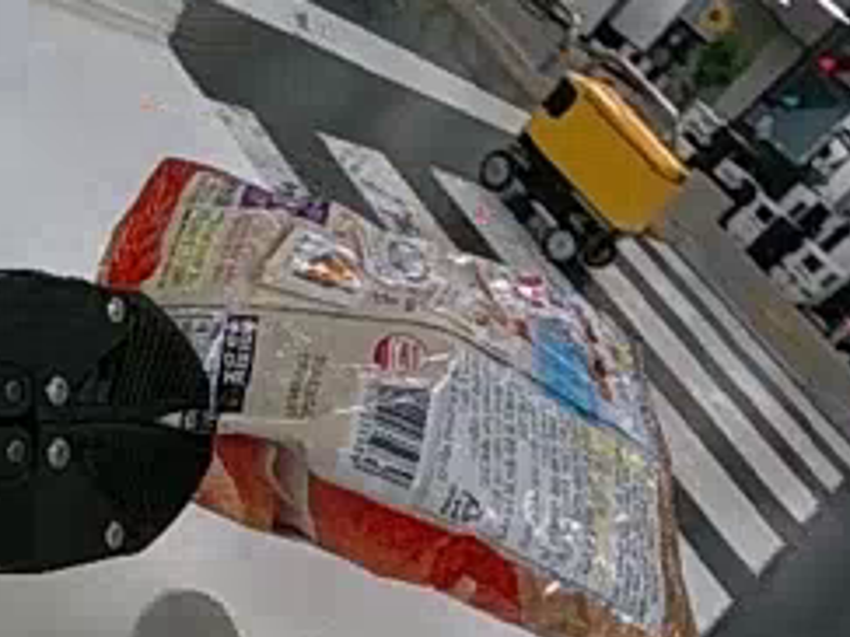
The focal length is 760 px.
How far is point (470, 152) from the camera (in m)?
4.173
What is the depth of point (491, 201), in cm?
379.2
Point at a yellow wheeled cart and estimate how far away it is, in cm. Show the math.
Position in the image: (589, 166)
Endpoints: (538, 110), (652, 223)
Apparent size = √((652 − 538)² + (223 − 110)²) = 161 px
Physical size ≈ 79.1 cm
Depth = focal length × physical size ÷ apparent size = 760 × 79.1 ÷ 161 = 373.4 cm
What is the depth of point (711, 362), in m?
4.524
